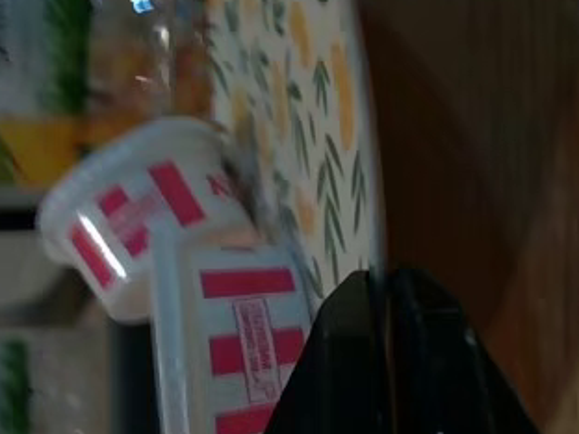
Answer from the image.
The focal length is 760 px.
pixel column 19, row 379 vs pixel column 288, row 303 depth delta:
0.249 m
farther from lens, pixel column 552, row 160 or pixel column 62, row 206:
pixel column 62, row 206
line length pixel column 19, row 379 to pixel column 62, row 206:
0.220 m
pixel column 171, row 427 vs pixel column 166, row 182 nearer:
pixel column 171, row 427
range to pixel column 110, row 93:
0.280 m
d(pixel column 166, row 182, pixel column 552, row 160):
0.138 m
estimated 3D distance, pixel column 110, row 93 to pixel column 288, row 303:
0.136 m
